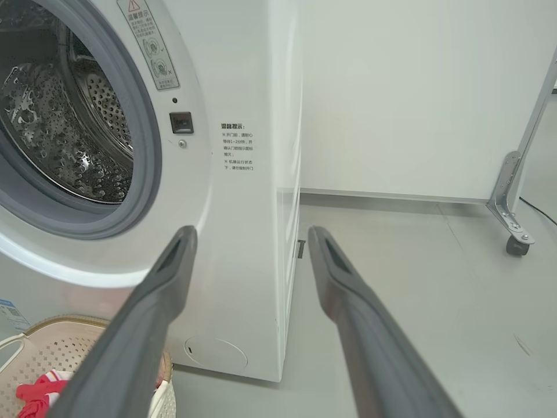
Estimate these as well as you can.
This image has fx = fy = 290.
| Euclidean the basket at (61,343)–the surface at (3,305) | 16.9 centimetres |
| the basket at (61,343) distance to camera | 44.8 centimetres |
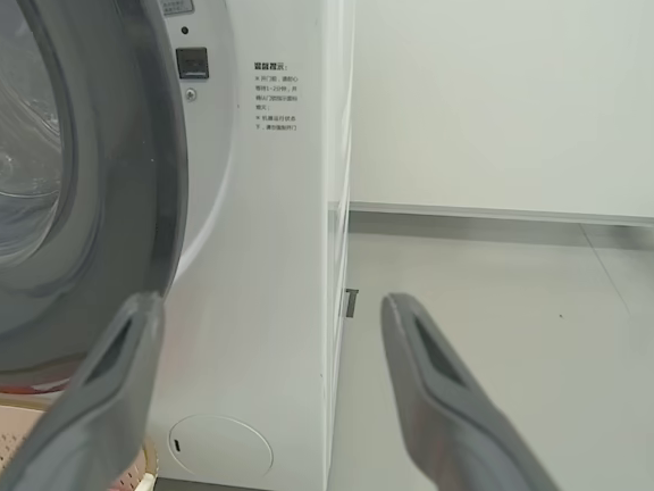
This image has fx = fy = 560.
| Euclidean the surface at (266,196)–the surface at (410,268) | 66.9 centimetres |
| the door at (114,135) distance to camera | 31.5 centimetres |
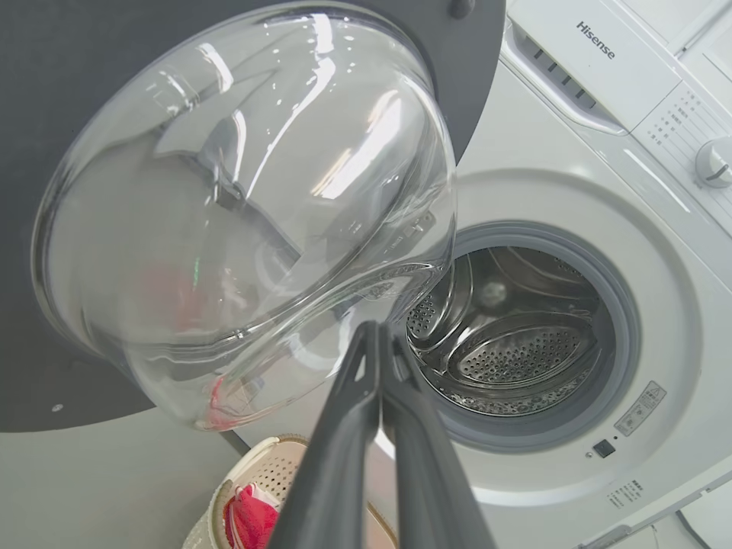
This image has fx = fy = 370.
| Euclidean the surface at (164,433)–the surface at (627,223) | 68.4 centimetres |
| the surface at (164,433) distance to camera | 54.5 centimetres |
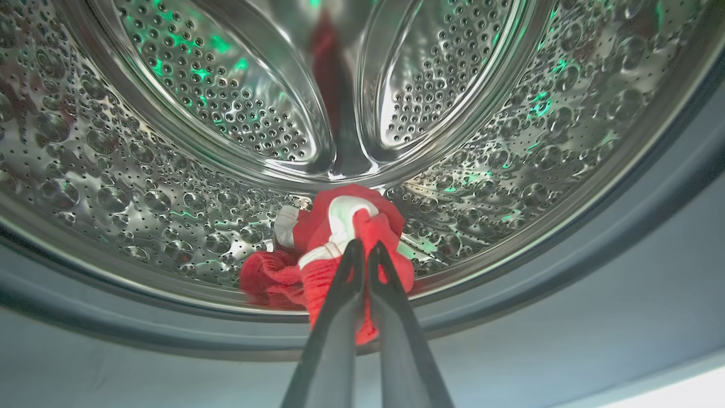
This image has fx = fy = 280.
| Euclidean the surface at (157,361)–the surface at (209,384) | 2.7 centimetres |
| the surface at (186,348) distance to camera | 13.2 centimetres |
